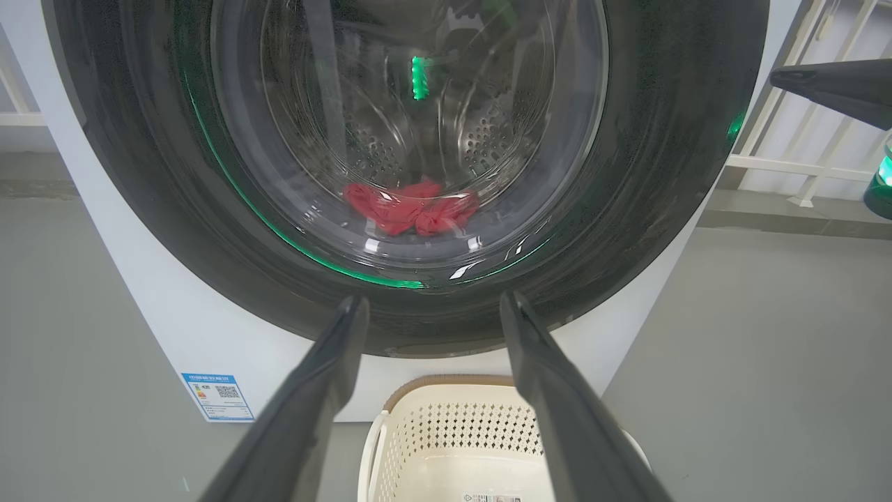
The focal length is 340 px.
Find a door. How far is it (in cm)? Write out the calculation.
Pixel: (139, 175)
Edge pixels: (111, 179), (716, 179)
Size in the image = 716 - 111 = 605 px
True size ≈ 47.0 cm
Depth = focal length · true size / size in the image = 340 · 47.0 / 605 = 26.4 cm
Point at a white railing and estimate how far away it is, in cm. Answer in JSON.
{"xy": [801, 164], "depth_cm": 130.4}
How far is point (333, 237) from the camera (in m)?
0.349
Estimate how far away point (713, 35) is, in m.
0.211
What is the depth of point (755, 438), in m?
0.573
